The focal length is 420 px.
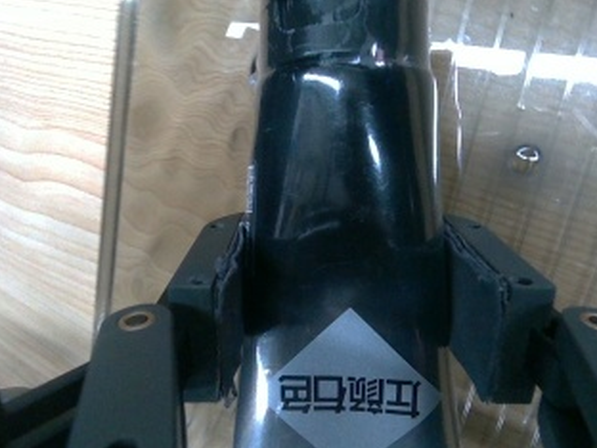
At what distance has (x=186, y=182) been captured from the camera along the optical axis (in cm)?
11.0

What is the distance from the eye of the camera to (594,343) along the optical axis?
0.060 m

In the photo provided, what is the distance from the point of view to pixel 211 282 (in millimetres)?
70

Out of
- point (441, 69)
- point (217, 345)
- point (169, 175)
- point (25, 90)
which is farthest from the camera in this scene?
point (25, 90)

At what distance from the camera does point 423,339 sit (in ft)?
0.257

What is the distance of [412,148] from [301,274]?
32 mm

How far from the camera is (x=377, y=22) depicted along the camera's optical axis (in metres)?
0.077

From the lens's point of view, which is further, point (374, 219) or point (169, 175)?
point (169, 175)

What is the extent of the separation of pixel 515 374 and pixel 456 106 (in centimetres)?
8.0

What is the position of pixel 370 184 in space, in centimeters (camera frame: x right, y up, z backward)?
(1.3, 0.7, -7.7)

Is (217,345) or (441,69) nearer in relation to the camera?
(217,345)

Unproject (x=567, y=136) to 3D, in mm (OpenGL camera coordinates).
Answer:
(74, 24, -112)

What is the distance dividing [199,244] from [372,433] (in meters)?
0.050

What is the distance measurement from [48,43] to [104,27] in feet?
0.119

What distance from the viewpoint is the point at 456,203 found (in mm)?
128

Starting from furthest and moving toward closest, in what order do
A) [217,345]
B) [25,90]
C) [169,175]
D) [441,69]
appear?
[25,90], [441,69], [169,175], [217,345]

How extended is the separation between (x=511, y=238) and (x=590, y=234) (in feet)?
0.065

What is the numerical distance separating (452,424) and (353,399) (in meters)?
0.022

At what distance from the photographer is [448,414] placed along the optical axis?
0.261 ft

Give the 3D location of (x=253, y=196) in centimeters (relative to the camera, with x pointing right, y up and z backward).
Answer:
(-0.9, 0.6, -8.6)

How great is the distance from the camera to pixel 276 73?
8.2 centimetres

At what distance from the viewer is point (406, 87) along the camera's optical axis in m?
0.078

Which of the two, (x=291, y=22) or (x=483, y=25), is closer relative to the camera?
(x=291, y=22)
